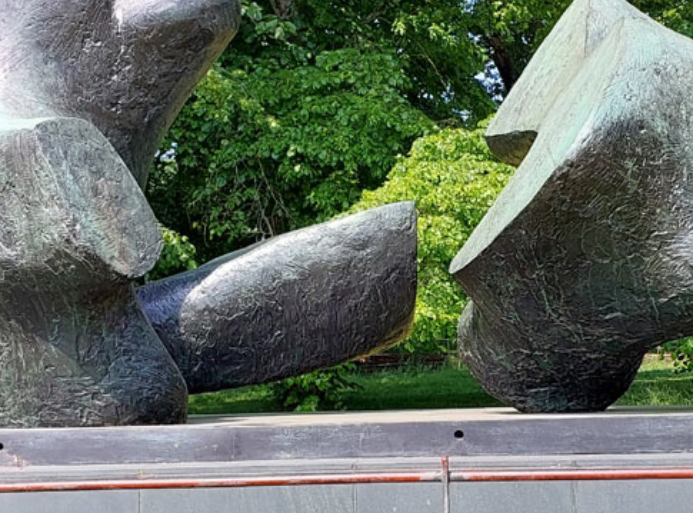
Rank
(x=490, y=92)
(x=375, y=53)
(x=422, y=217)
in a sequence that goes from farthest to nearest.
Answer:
1. (x=490, y=92)
2. (x=375, y=53)
3. (x=422, y=217)

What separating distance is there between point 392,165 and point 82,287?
934 centimetres

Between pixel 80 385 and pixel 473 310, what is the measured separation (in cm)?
162

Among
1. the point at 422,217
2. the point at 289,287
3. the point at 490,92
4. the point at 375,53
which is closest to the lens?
the point at 289,287

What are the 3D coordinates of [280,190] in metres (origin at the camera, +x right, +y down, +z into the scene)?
(-0.70, -0.72, 15.38)

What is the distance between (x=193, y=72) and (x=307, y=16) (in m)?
10.7

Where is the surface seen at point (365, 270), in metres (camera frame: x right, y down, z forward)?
(0.08, 0.06, 6.10)

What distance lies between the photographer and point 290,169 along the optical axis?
14.6m

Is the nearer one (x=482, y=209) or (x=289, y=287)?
(x=289, y=287)

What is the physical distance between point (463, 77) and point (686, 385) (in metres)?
4.99

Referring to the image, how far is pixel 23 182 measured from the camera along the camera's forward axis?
545 centimetres

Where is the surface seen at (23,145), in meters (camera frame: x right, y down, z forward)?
(-1.21, -0.42, 5.44)

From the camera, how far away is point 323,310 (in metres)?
6.12

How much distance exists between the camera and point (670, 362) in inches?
753

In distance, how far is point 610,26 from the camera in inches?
229

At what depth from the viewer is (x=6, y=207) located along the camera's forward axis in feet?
18.0

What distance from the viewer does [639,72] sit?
5057 mm

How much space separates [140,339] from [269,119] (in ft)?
29.6

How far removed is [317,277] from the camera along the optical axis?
6060 millimetres

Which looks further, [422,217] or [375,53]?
[375,53]

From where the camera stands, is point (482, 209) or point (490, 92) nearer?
point (482, 209)

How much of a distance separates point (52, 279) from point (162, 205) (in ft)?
34.2

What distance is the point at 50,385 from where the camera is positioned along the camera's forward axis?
5.72m
